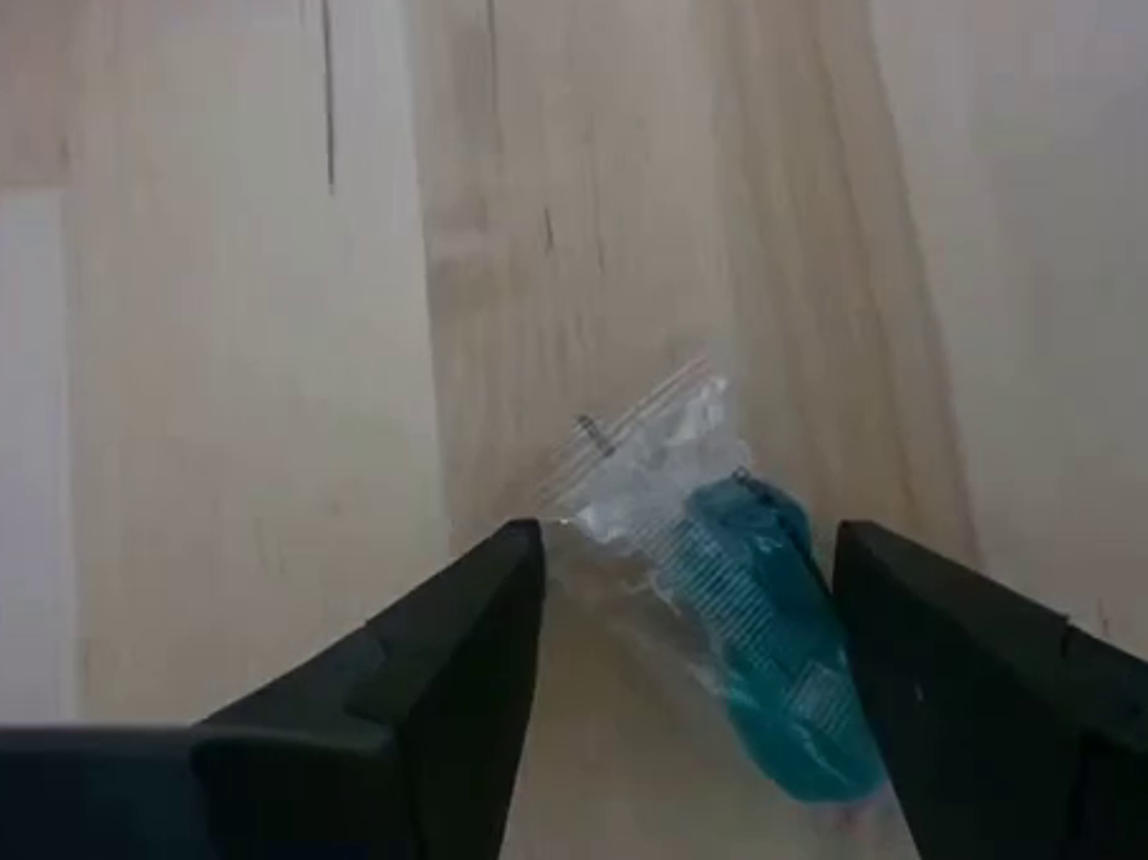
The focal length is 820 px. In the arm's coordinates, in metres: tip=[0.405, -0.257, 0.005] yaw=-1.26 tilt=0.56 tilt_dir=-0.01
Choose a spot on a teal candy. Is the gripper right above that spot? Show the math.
Teal candy: at (760, 634)
Where the gripper would land: (693, 556)
Error right in the picture ≈ 0.006 m
Error up in the picture ≈ -0.009 m
Picture right, in the arm's axes = (cos(yaw), sin(yaw)) = (cos(-1.26), sin(-1.26)) = (0.306, -0.952)
Picture up, in the arm's axes = (-sin(yaw), cos(yaw)) = (0.952, 0.306)
Move = error right × picture right + error up × picture up = 0.006 × (0.306, -0.952) + (-0.009) × (0.952, 0.306) = (-0.007, -0.008) m
Target = tip + move = (0.405, -0.257) + (-0.007, -0.008) = (0.398, -0.265) m
Distance to move = √((-0.007)² + (-0.008)²) = 0.011 m
Lined up (within 0.02 m)? 0.011 < 0.02, so yes
